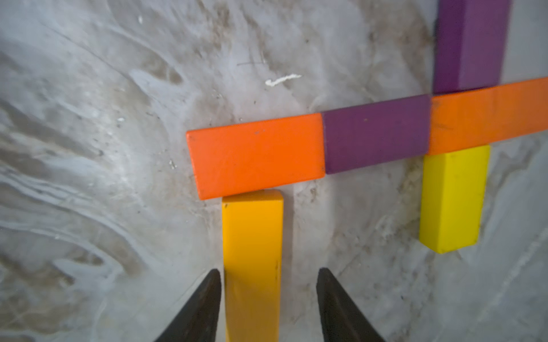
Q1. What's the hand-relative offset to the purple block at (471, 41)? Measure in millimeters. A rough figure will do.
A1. right by 97 millimeters, then up by 98 millimeters, then forward by 47 millimeters

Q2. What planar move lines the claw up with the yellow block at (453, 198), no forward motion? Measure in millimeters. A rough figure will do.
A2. right by 107 millimeters, then up by 24 millimeters

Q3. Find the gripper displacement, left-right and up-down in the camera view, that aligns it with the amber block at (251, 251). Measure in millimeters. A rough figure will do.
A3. left by 10 millimeters, then up by 12 millimeters

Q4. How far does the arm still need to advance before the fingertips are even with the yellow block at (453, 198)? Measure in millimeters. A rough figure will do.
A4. 32 millimeters

